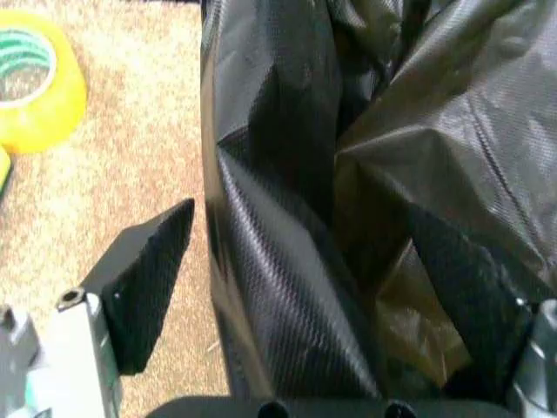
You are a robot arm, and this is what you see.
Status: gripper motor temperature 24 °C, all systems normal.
Question: I want to know how far the point at (x=127, y=145) is from the camera. Reply in plain English.
Answer: The point at (x=127, y=145) appears at a camera distance of 341 millimetres.

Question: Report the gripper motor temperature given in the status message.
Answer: 24 °C

Question: What's the camera-distance offset of the point at (x=164, y=90) beyond the point at (x=80, y=253)? Reply in plain English.
Answer: The depth gap between the point at (x=80, y=253) and the farther point at (x=164, y=90) is 61 millimetres.

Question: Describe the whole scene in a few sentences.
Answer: A crumpled, shiny black plastic sheet or bag covers much of a speckled tan surface. A yellow roll of tape lies at the upper left, with part of another yellow object below it at the edge. Two dark gripper fingers reach in from the lower left and lower right.

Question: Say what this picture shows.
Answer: It shows a gripper's dark fingers over crumpled black plastic on a speckled tan surface, with a yellow tape roll off to the left.

